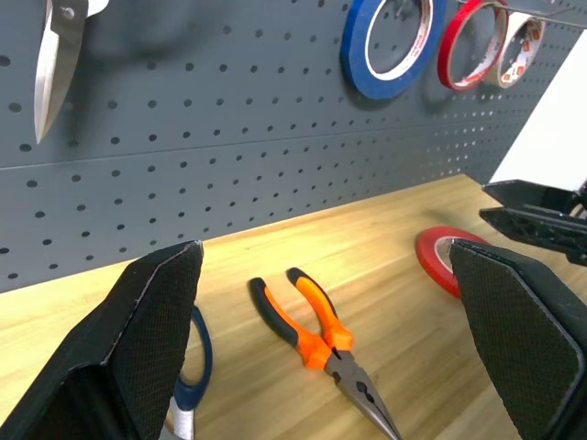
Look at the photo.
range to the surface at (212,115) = 268 mm
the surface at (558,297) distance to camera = 68 mm
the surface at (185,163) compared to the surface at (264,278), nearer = the surface at (185,163)
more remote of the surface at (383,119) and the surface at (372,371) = the surface at (383,119)
